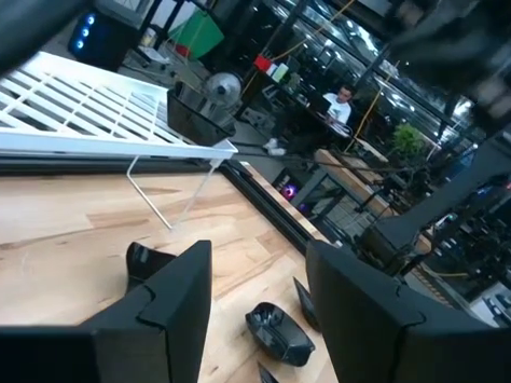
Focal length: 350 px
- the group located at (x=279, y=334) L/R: right
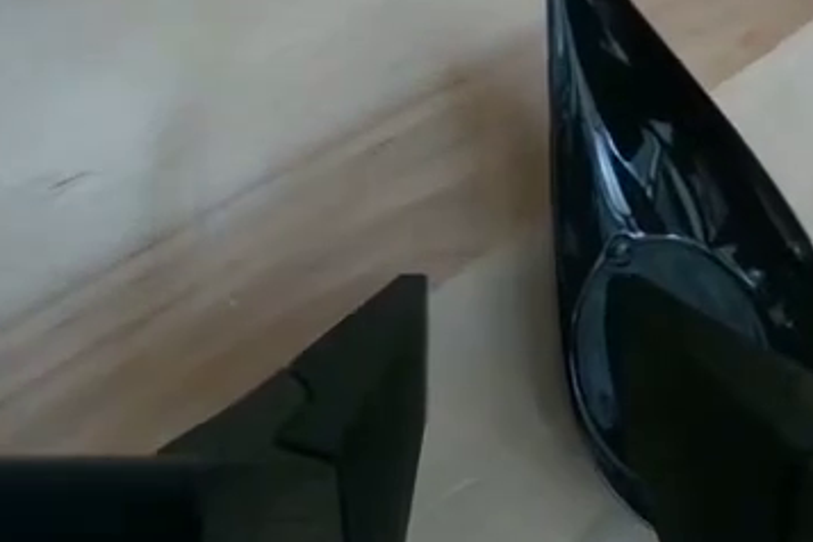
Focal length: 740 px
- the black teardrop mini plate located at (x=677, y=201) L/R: right
